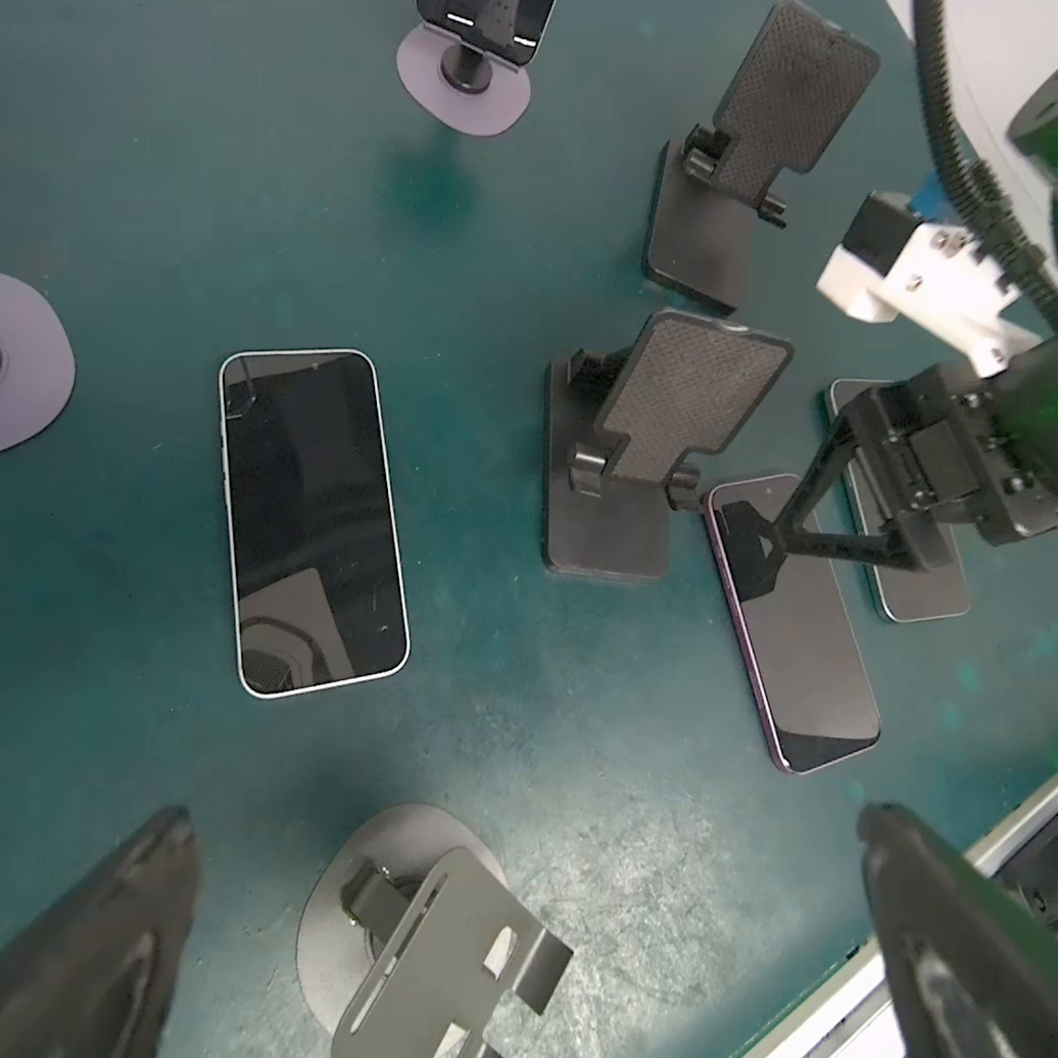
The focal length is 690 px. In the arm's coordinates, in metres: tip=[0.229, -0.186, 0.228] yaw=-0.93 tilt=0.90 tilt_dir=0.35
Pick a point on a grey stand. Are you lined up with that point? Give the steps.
Grey stand: pixel (658, 401)
Where the gripper would land if lowered vertically: (345, 792)
Offset right in the image ≈ 0.113 m
Offset up in the image ≈ 0.147 m
Image right, in the arm's axes = (cos(yaw), sin(yaw)) = (cos(-0.93), sin(-0.93)) = (0.598, -0.802)
Image up, in the arm's axes = (-sin(yaw), cos(yaw)) = (0.802, 0.598)
Move = offset right × image right + offset up × image up = 0.113 × (0.598, -0.802) + 0.147 × (0.802, 0.598) = (0.185, -0.003) m
Target = tip + move = (0.229, -0.186) + (0.185, -0.003) = (0.414, -0.189) m
Length of the move = √(0.185² + (-0.003)²) = 0.185 m
Lined up (within 0.02 m)? 0.185 ≥ 0.02, so no
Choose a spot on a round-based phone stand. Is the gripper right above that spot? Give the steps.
Round-based phone stand: pixel (481, 108)
Where the gripper would land if lowered vertically: (345, 792)
Offset right in the image ≈ 0.052 m
Offset up in the image ≈ 0.367 m
Image right, in the arm's axes = (cos(yaw), sin(yaw)) = (cos(-0.93), sin(-0.93)) = (0.598, -0.802)
Image up, in the arm's axes = (-sin(yaw), cos(yaw)) = (0.802, 0.598)
Move = offset right × image right + offset up × image up = 0.052 × (0.598, -0.802) + 0.367 × (0.802, 0.598) = (0.325, 0.178) m
Target = tip + move = (0.229, -0.186) + (0.325, 0.178) = (0.554, -0.008) m
Length of the move = √(0.325² + 0.178²) = 0.371 m
Lined up (within 0.02 m)? 0.371 ≥ 0.02, so no
